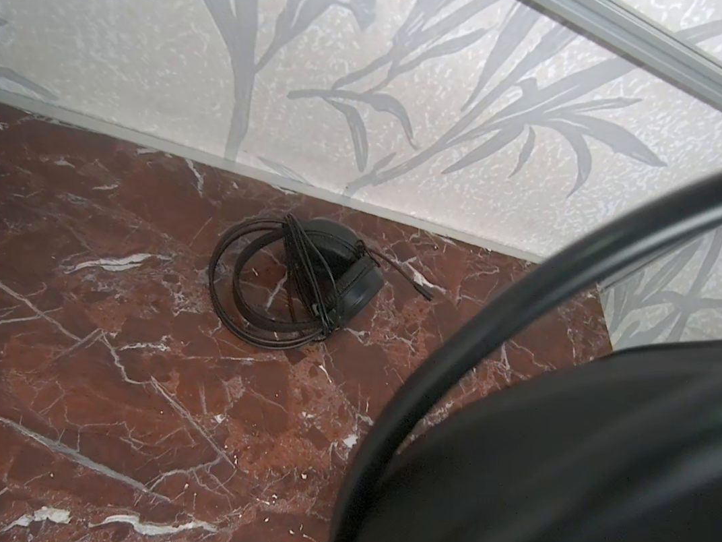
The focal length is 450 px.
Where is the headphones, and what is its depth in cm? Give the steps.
Pixel: (335, 279)
Edge pixels: (212, 302), (378, 252)
Apparent size = √((378 - 212)² + (302 - 252)²) = 173 px
Physical size ≈ 23.4 cm
Distance from the camera = focal length · physical size / apparent size = 450 · 23.4 / 173 = 60.9 cm
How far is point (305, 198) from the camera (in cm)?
74.3
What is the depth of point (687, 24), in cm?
55.2
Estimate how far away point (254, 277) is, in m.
0.649
